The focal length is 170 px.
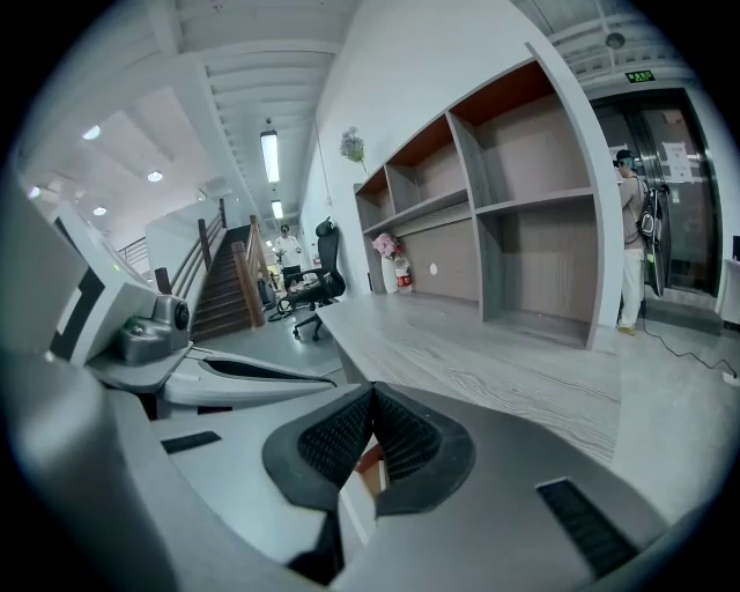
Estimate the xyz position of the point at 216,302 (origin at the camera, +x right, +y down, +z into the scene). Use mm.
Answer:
(-2784, 83, 2503)

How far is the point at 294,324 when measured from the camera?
6.937 ft

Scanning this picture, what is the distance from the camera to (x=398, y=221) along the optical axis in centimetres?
68.0

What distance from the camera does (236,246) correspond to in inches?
79.37

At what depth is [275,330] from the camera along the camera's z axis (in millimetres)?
2051

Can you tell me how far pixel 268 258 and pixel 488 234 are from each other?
4312 mm

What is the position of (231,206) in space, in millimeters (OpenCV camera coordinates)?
(-4114, -2671, 3926)

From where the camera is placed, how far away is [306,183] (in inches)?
96.28

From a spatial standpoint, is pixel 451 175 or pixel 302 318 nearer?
pixel 451 175

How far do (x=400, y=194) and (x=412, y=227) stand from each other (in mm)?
152

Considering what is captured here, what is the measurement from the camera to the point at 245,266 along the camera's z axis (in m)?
2.120

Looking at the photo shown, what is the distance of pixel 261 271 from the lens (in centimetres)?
341.1

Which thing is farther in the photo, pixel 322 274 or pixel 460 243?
pixel 322 274

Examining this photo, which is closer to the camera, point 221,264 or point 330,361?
point 330,361

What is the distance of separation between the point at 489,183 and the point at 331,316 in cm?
71.4

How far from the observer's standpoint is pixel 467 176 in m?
0.324

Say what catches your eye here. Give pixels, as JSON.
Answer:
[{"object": "person", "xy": [635, 237]}]

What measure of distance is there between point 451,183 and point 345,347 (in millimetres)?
614
